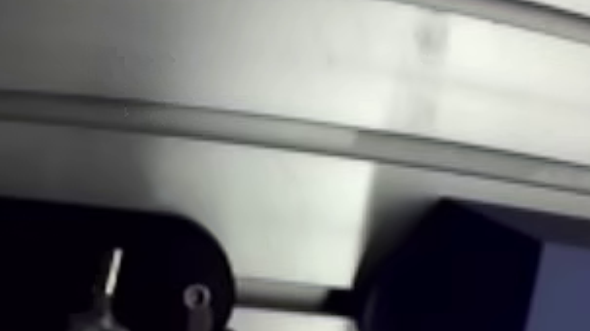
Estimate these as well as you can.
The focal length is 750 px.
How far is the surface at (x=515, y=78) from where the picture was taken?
approx. 23 centimeters
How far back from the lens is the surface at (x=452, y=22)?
approx. 23 centimeters
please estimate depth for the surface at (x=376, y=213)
approx. 23 centimeters
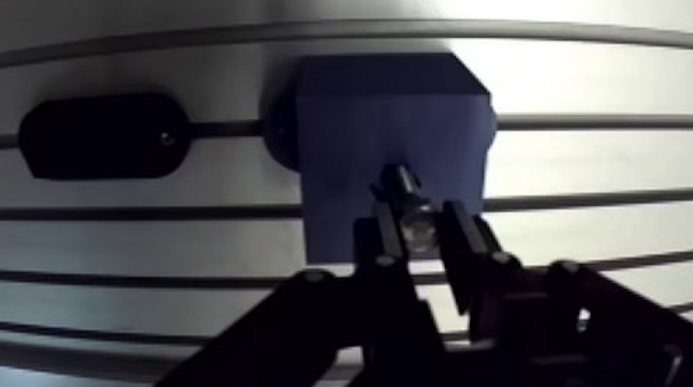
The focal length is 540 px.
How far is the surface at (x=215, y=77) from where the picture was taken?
approx. 26 centimeters
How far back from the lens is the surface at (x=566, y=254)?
approx. 32 centimeters
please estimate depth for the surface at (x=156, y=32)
approx. 25 centimeters
